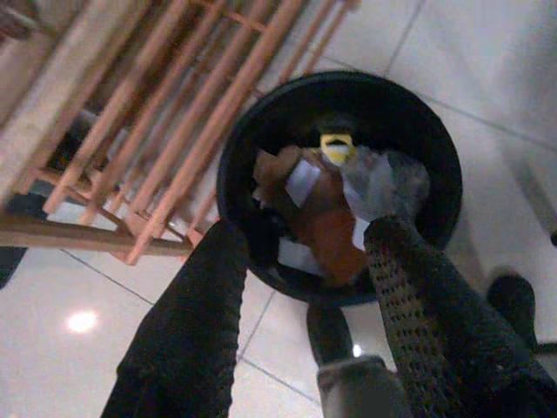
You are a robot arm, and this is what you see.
[INFO] shallower of the spot at (353, 296) and the spot at (293, 180): spot at (353, 296)
[INFO] Distance (the spot at (158, 240), the spot at (353, 296)) (inches): 10.0
[INFO] true distance the spot at (293, 180) to the spot at (393, 142) (inches): 5.8
[INFO] camera depth of the spot at (158, 240) (inches): 18.2
[INFO] Euclidean distance the spot at (473, 104) to the spot at (387, 64) (inches): 6.4
